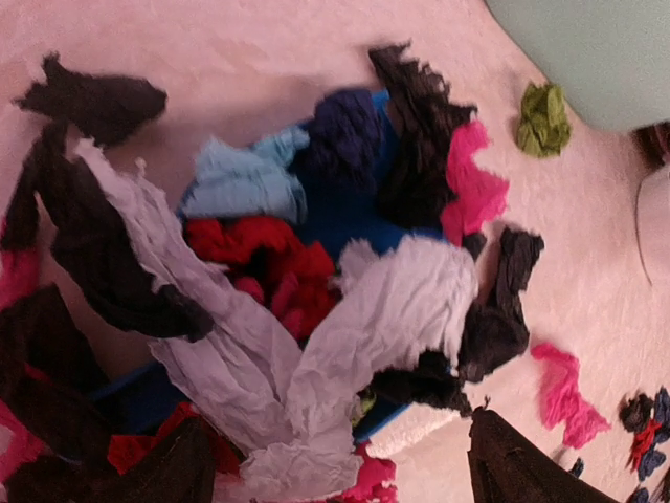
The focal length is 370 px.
[request] Is the spot at pixel [307, 286] or the spot at pixel [84, 275] the nearer one?
[reply] spot at pixel [84, 275]
[request] What's the range from the camera to the spot at pixel [356, 193] in inches? Number only.
[reply] 6
[request] distance from camera to the spot at pixel [335, 52] in inches? Number only.
[reply] 6
[request] nearer the camera? the spot at pixel [394, 174] or the spot at pixel [406, 373]
[reply] spot at pixel [406, 373]
